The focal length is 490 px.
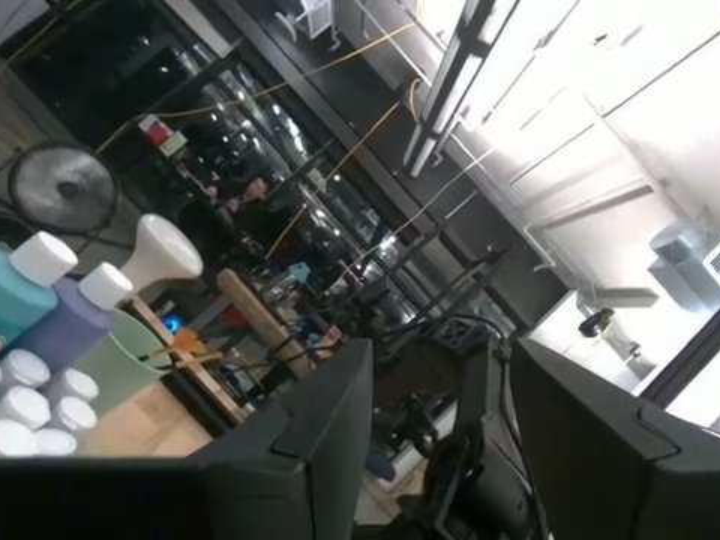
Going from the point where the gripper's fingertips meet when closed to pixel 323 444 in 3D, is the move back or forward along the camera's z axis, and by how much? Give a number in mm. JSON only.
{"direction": "back", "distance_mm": 46}

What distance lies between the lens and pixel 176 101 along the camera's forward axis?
4532 mm

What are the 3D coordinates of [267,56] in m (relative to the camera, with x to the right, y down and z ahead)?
(-0.860, -2.025, 4.703)

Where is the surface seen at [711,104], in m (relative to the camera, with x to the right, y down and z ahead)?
(1.640, -0.775, 2.109)

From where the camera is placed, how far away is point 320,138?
4668 mm

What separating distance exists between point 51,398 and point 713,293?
2986 millimetres

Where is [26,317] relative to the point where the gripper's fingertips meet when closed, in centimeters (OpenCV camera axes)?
(-21.8, 0.8, 19.8)

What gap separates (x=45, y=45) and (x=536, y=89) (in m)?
4.170

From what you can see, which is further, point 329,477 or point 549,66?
point 549,66

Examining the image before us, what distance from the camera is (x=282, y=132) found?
4.622 m

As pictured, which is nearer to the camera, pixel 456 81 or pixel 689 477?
pixel 689 477

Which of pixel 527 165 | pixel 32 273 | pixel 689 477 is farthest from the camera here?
pixel 527 165

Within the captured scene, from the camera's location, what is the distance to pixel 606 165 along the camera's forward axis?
119.47 inches

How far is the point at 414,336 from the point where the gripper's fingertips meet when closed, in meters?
0.450

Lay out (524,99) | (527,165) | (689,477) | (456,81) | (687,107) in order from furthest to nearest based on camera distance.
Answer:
1. (527,165)
2. (524,99)
3. (456,81)
4. (687,107)
5. (689,477)

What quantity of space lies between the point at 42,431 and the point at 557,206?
4.026 m

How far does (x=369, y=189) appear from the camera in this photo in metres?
4.652

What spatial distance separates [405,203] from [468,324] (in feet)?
13.866

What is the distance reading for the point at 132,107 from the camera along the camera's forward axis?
14.652ft

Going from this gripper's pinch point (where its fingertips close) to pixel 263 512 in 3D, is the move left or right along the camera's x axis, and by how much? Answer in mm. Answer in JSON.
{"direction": "left", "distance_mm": 29}

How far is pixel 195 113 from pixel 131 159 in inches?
27.21

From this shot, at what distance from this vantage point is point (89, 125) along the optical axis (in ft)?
14.490

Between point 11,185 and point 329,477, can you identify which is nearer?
point 329,477

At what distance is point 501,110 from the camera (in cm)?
356.0

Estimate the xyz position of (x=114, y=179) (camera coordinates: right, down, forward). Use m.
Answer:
(-1.532, -0.571, 3.202)

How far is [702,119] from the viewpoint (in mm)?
2195

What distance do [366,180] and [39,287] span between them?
174.91 inches
